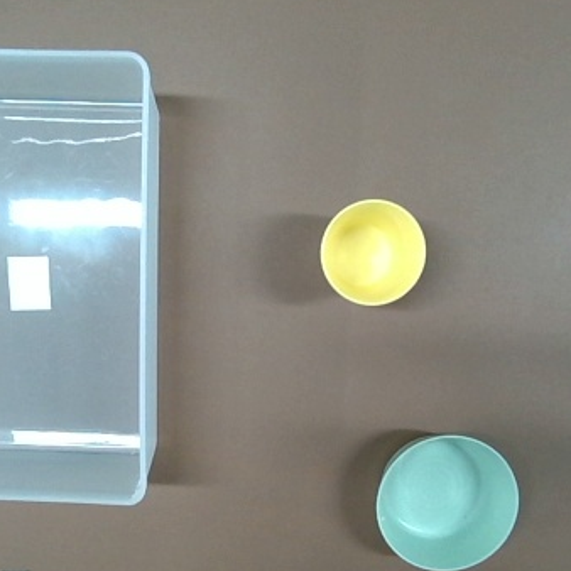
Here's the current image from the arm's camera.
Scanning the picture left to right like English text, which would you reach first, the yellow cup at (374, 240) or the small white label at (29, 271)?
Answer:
The small white label.
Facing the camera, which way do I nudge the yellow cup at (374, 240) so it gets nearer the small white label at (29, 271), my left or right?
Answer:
Right.
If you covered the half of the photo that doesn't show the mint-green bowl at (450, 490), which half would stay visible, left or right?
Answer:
Right.
